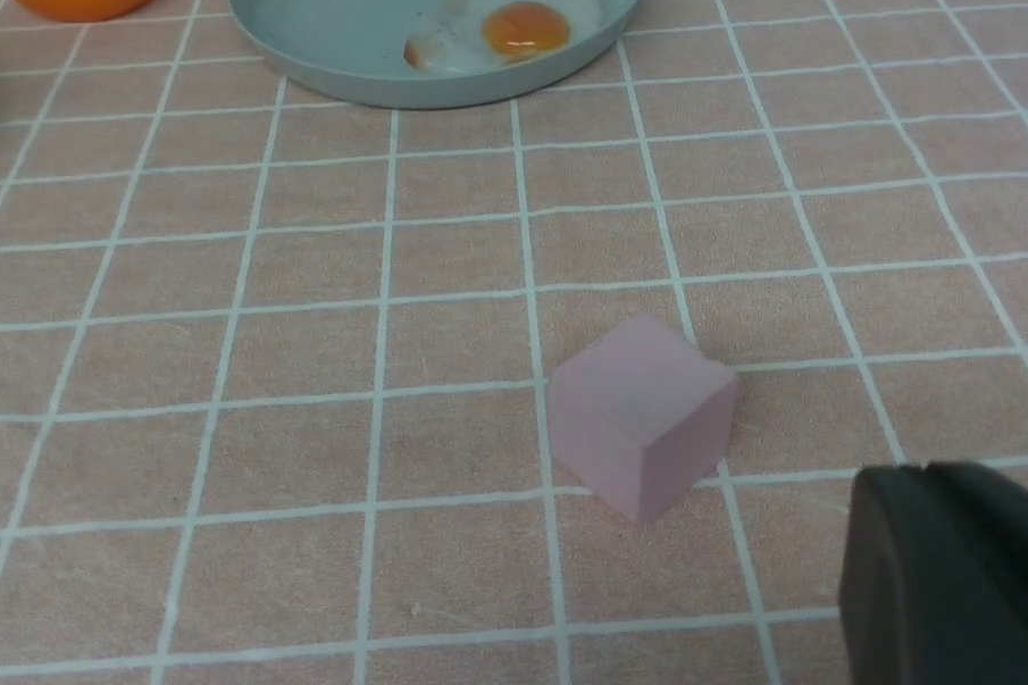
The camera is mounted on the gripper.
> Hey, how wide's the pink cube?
4.7 centimetres
